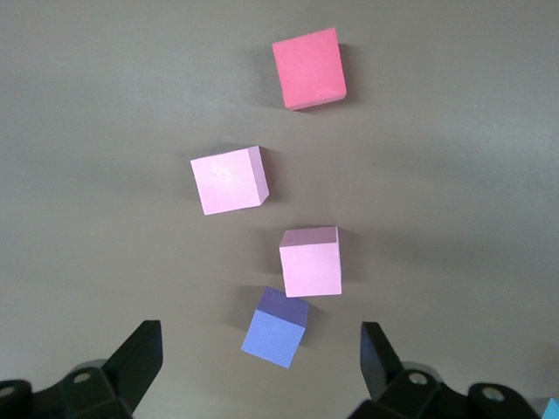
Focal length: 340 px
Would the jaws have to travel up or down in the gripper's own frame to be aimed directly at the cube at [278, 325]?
In the gripper frame, pointing straight at the cube at [278, 325] requires the gripper to move down.
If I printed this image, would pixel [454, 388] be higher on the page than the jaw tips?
No.
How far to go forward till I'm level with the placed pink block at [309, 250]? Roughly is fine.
The placed pink block at [309, 250] is 20 cm ahead.
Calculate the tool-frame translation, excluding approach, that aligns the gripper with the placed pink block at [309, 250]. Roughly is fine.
Jog 4 cm to the right and 1 cm up.
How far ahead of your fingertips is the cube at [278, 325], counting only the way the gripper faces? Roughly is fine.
Estimated 22 cm.
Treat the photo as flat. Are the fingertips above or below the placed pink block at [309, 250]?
In the photo, the fingertips are below the placed pink block at [309, 250].
